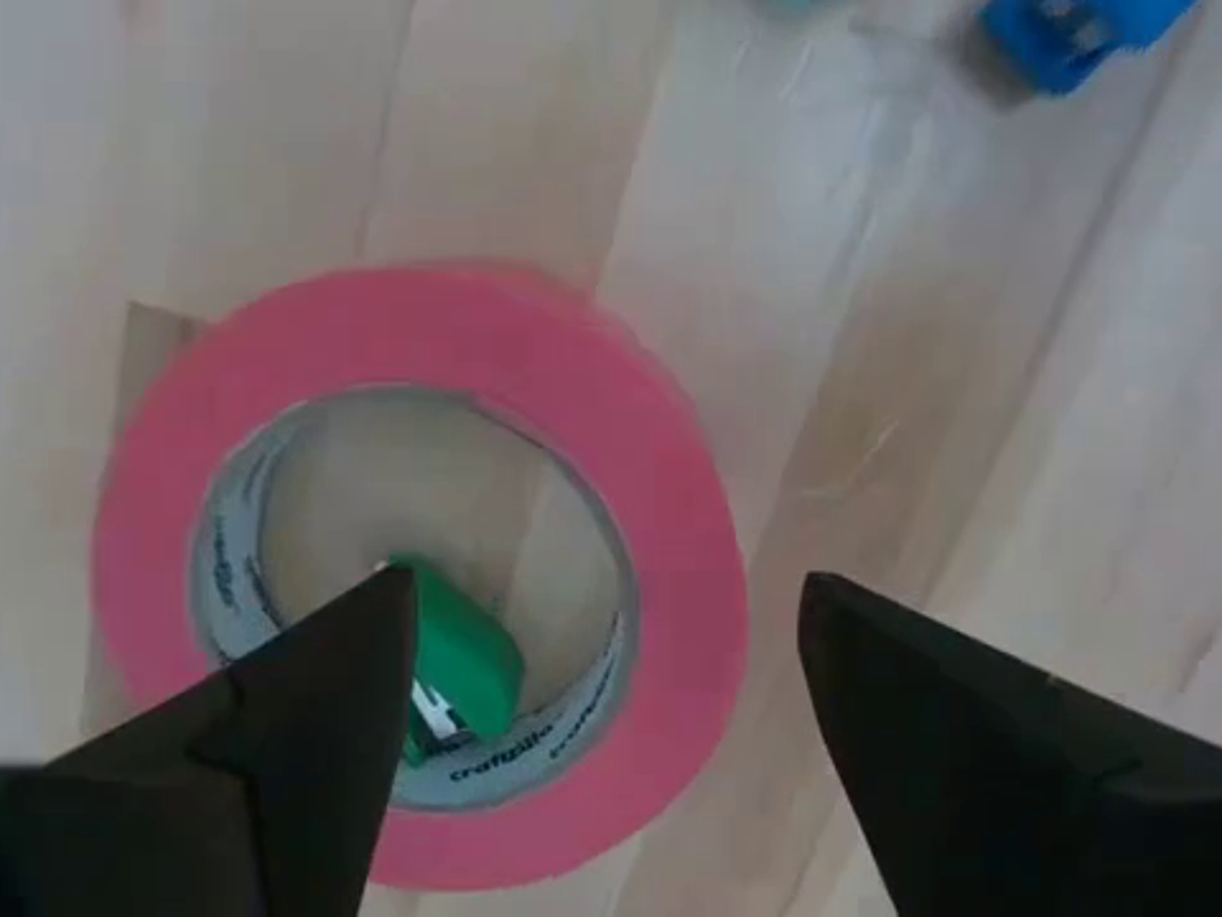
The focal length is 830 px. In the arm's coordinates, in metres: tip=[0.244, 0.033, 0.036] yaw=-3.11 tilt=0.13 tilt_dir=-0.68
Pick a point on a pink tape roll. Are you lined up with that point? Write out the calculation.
Pink tape roll: pixel (490, 334)
Spot straight below the gripper: (613, 532)
Offset right in the image ~ -0.020 m
Offset up in the image ~ 0.032 m
Image right, in the arm's axes = (cos(yaw), sin(yaw)) = (cos(-3.11), sin(-3.11)) = (-1.000, -0.032)
Image up, in the arm's axes = (-sin(yaw), cos(yaw)) = (0.032, -1.000)
Move = offset right * image right + offset up * image up = -0.020 * (-1.000, -0.032) + 0.032 * (0.032, -1.000) = (0.021, -0.031) m
New position = tip + move = (0.244, 0.033) + (0.021, -0.031) = (0.265, 0.002) m
Distance to move = sqrt(0.021**2 + (-0.031)**2) = 0.037 m
Lined up (within 0.02 m)? 0.037 >= 0.02, so no
